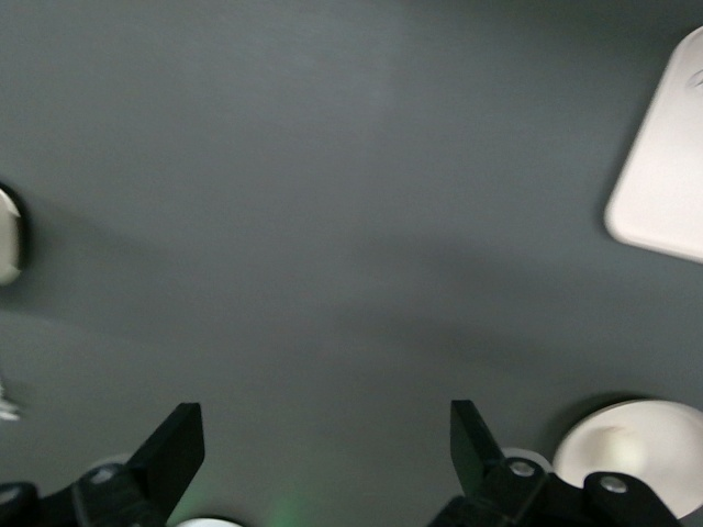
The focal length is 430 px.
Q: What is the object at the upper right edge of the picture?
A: It's a flat, whitish object with rounded corners, only partly in view, so I can't be sure what it is.
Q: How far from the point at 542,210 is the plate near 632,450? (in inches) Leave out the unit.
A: 13.7
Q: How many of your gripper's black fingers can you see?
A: Two black gripper fingers are visible.
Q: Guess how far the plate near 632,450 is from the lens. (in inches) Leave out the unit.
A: 21.7
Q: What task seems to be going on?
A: It isn't clear from this photo, as your gripper is just open above a grey surface with nothing held between its fingers.
